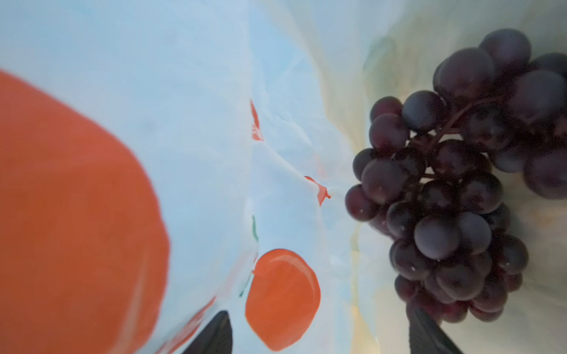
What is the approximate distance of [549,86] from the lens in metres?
0.071

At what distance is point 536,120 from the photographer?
7.5 centimetres

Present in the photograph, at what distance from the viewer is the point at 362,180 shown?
11.5cm

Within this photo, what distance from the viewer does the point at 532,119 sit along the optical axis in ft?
0.246

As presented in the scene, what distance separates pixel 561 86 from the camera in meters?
0.071

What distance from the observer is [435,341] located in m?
0.069

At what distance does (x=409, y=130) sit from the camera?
10.9cm

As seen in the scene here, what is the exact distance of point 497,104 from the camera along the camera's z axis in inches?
3.33
